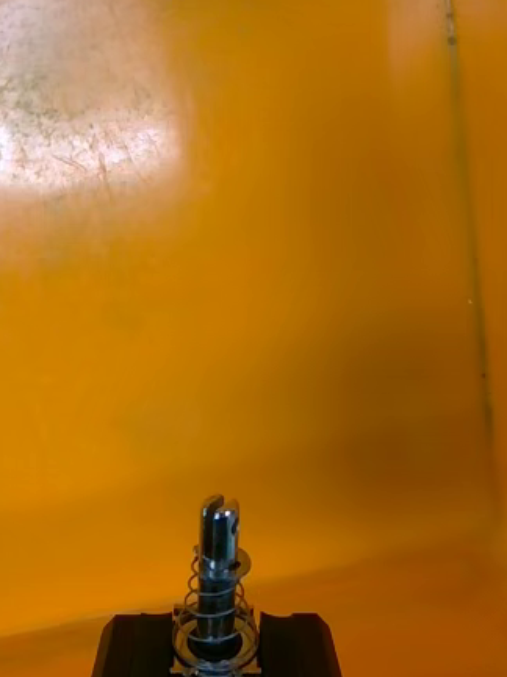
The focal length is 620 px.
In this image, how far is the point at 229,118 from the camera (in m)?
0.179

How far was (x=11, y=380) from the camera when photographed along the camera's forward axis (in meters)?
0.200

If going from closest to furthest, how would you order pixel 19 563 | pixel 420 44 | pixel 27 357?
pixel 420 44 → pixel 27 357 → pixel 19 563

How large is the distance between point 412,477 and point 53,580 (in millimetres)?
139

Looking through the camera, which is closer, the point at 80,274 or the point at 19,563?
the point at 80,274

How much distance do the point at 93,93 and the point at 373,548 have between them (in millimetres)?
184

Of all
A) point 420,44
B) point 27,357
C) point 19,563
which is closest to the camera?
point 420,44

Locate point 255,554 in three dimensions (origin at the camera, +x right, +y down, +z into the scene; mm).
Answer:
(1, 81, 229)

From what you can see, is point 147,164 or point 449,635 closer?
point 147,164

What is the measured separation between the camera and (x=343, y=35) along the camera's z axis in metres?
0.174

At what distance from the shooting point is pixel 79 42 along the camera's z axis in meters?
0.169

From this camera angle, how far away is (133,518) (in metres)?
0.221

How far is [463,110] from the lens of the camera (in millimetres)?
182

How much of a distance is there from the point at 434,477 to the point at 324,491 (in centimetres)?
4.0

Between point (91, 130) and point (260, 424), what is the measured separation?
4.28 inches

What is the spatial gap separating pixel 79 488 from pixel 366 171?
0.472 feet

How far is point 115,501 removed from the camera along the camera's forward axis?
218 mm

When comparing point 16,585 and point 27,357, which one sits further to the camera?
point 16,585

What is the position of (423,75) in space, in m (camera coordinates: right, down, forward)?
(0.049, -0.075, 0.179)

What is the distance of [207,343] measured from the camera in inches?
7.91

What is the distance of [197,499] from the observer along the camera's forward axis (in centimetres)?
22.0

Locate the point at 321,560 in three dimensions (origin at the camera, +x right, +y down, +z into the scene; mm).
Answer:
(26, 84, 233)

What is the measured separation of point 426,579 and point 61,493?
136mm
